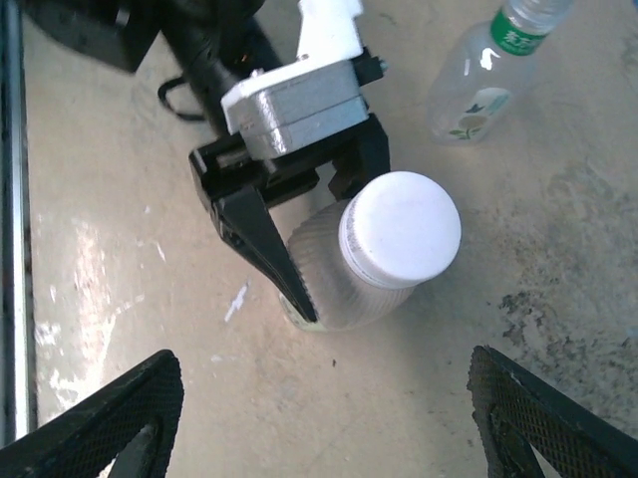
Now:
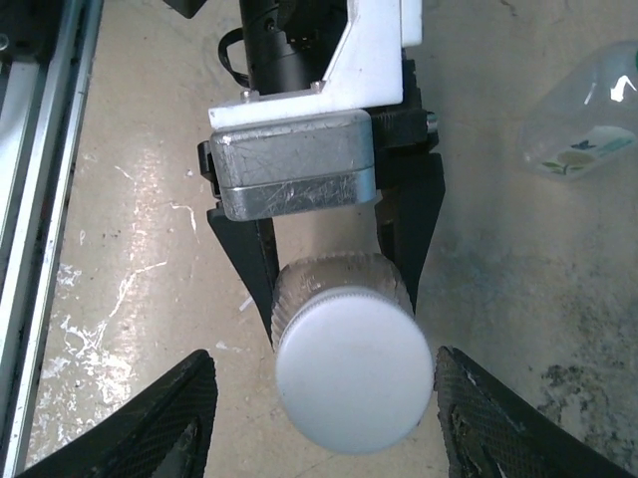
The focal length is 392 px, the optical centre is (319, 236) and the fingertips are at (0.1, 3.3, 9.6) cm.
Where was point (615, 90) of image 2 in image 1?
[483, 60]
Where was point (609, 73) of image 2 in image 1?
[475, 49]
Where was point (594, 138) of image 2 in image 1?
[481, 101]
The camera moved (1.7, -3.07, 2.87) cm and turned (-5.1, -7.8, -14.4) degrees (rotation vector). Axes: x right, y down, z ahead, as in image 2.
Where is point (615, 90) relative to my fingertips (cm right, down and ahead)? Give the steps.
In image 1: (483, 60)
Lens distortion: small
Without the rotation = (483, 60) rotated by (5.1, 7.8, 14.4) degrees = (608, 60)
Shift in y = 60 − 90 = -30 px
Pixels from centre = 60 − 236 = -176 px
Depth = (focal length × move down − pixels from centre × move ahead) / shift = (392 × (-3.07) − (-176) × 2.87) / (-30) = (-1203.44 − (-505.12)) / (-30) = -698.32 / (-30) = 23.3 cm
Right of the camera ≈ 17.9 cm
Down from the camera ≈ -8.8 cm
From the fingertips = (right, down, depth) − fingertips = (17.9, -8.8, 23.3) − (0.1, 3.3, 9.6) = (17.8, -12.1, 13.7) cm
Between the fingers? no
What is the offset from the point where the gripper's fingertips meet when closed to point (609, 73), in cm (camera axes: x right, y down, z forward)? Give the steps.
In image 1: (475, 49)
Lens distortion: small
Without the rotation = (475, 49) rotated by (5.1, 7.8, 14.4) degrees = (603, 46)
Shift in y = 46 − 73 = -27 px
Pixels from centre = 46 − 236 = -190 px
Depth = (focal length × move down − pixels from centre × move ahead) / shift = (392 × (-3.07) − (-190) × 2.87) / (-27) = (-1203.44 − (-545.3)) / (-27) = -658.14 / (-27) = 24.4 cm
Right of the camera ≈ 18.4 cm
Down from the camera ≈ -10.3 cm
From the fingertips = (right, down, depth) − fingertips = (18.4, -10.3, 24.4) − (0.1, 3.3, 9.6) = (18.3, -13.6, 14.8) cm
Between the fingers? no
